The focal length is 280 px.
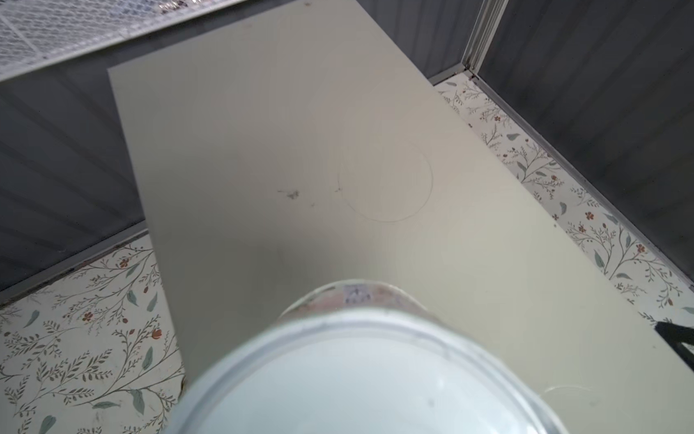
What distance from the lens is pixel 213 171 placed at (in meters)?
0.18

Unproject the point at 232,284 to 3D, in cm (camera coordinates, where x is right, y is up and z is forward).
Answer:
(-6.1, -3.4, 15.2)

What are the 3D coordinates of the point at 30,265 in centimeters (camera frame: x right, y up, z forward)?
(-57.5, -8.2, 52.6)

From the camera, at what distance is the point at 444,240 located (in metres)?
0.16

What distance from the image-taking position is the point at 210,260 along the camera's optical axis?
15.7 centimetres

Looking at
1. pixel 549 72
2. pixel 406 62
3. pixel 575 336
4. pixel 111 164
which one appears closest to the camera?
pixel 575 336

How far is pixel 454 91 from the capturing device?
2.197 ft

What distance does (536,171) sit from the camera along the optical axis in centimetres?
57.4

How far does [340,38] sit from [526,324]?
0.748 feet

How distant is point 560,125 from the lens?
611 mm

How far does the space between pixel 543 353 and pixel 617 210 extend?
2.175 ft

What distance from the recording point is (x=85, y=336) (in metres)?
0.48

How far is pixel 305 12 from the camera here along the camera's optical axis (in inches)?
9.33

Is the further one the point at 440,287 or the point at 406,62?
the point at 406,62

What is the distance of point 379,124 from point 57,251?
669 millimetres

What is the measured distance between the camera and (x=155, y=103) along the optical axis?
0.660 feet

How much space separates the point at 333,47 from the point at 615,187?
26.85 inches

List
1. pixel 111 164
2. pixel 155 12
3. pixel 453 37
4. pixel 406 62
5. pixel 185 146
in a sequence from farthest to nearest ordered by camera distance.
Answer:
pixel 453 37 → pixel 111 164 → pixel 155 12 → pixel 406 62 → pixel 185 146

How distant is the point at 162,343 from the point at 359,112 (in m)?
0.49

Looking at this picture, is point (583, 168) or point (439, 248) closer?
point (439, 248)

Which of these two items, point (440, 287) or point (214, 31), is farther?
point (214, 31)

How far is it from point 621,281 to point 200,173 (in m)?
0.67

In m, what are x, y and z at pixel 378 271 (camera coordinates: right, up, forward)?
(0.017, -0.028, 0.152)
